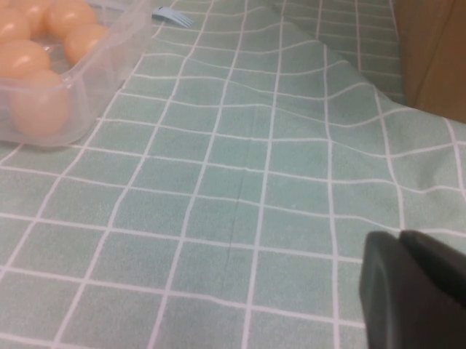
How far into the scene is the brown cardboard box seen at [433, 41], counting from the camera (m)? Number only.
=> 0.341
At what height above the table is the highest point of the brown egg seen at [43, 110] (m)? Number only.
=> 0.060
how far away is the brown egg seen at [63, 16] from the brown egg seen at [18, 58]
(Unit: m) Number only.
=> 0.086
